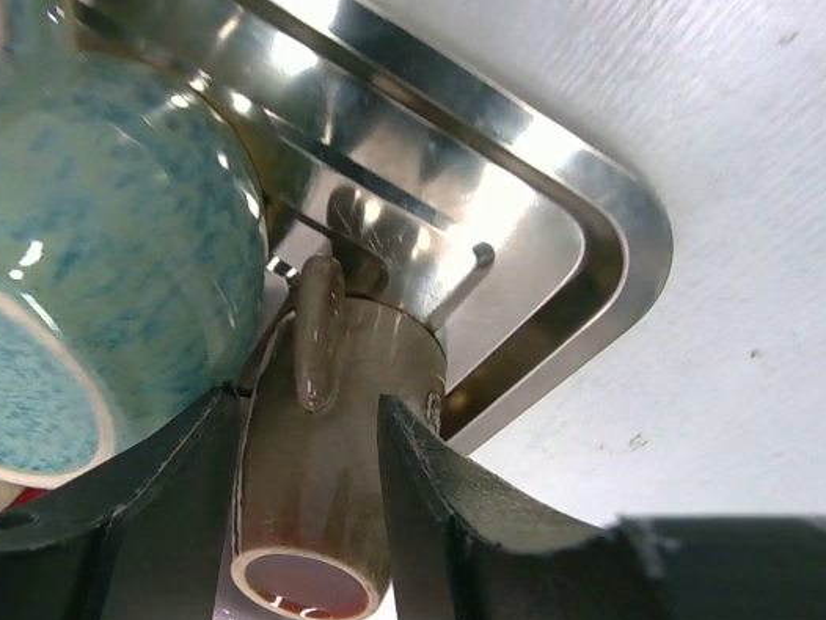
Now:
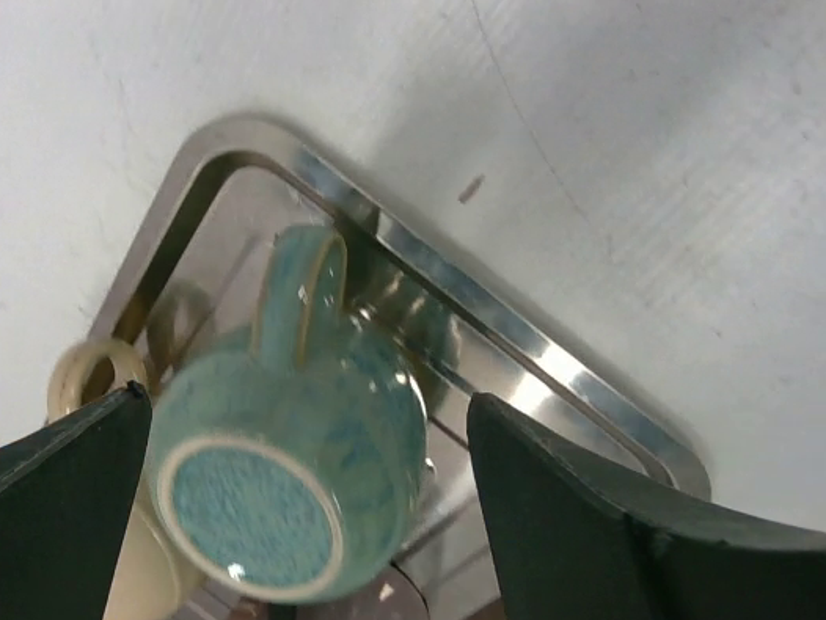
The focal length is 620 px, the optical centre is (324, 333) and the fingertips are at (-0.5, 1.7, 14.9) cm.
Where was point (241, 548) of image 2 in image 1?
out of view
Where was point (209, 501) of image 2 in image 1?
out of view
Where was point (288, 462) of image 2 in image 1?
out of view
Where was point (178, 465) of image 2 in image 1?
out of view
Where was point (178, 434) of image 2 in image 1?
out of view
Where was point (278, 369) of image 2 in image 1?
out of view
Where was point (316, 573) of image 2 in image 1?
[92, 445]
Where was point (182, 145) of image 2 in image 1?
out of view
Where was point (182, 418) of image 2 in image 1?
out of view
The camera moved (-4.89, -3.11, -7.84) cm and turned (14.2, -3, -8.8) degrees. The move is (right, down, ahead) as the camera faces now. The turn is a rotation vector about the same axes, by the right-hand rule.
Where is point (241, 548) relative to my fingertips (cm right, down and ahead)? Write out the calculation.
In image 1: out of view, so can't triangulate
Estimated depth ~ 22.4 cm
Right of the camera = (x - centre x) * depth / focal length = (241 - 324) * 22.4 / 620 = -3.0 cm
Down from the camera = (y - centre y) * depth / focal length = (548 - 333) * 22.4 / 620 = 7.8 cm
From the fingertips = (right, down, depth) - fingertips = (-3.0, 7.8, 22.4) - (-0.5, 1.7, 14.9) = (-2.5, 6.1, 7.5) cm
Between the fingers? no
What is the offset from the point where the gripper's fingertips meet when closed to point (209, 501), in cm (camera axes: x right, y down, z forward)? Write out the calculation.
In image 1: out of view, so can't triangulate
Estimated depth ~ 21.9 cm
Right of the camera = (x - centre x) * depth / focal length = (209 - 324) * 21.9 / 620 = -4.1 cm
Down from the camera = (y - centre y) * depth / focal length = (501 - 333) * 21.9 / 620 = 5.9 cm
From the fingertips = (right, down, depth) - fingertips = (-4.1, 5.9, 21.9) - (-0.5, 1.7, 14.9) = (-3.6, 4.2, 7.0) cm
Between the fingers? no
